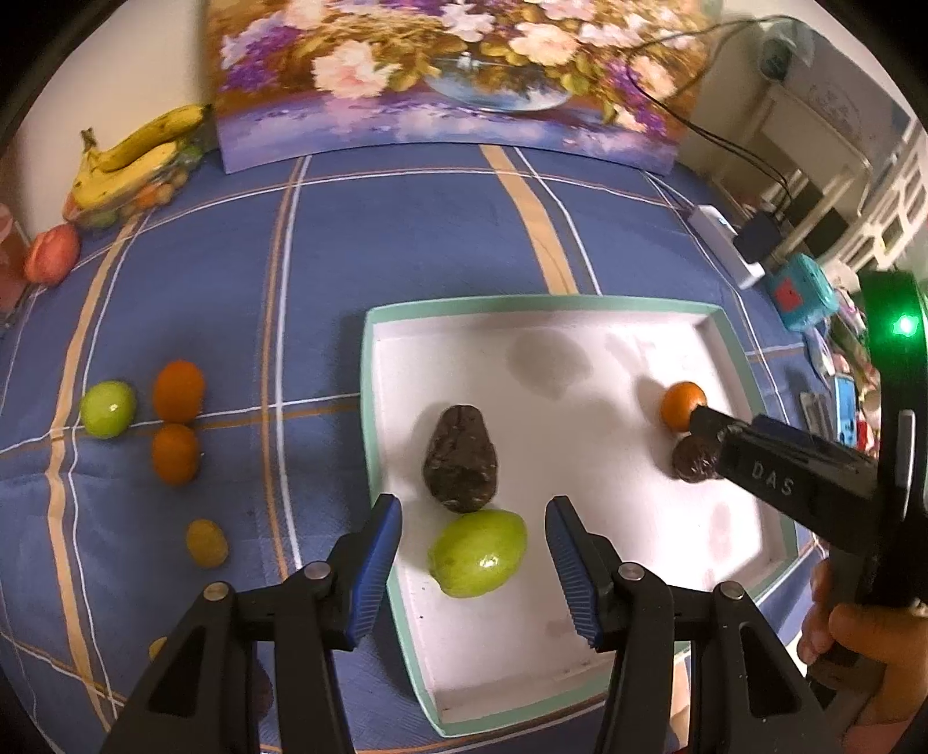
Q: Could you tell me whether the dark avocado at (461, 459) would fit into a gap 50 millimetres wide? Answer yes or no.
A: yes
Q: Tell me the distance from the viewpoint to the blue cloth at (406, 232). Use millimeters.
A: about 246 millimetres
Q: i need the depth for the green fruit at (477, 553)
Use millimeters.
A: about 144 millimetres
